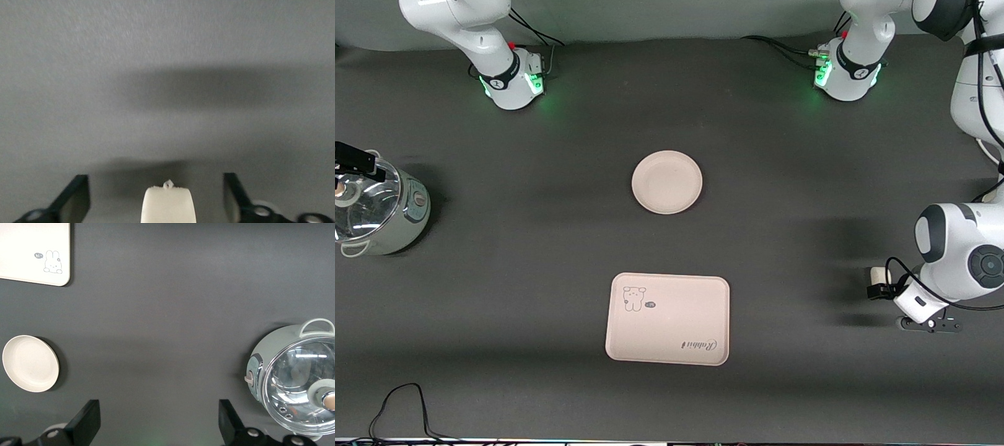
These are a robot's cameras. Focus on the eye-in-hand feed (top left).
Query: Is the fingertip distance to the bun at (168, 218) shorter than 0.017m?
Result: No.
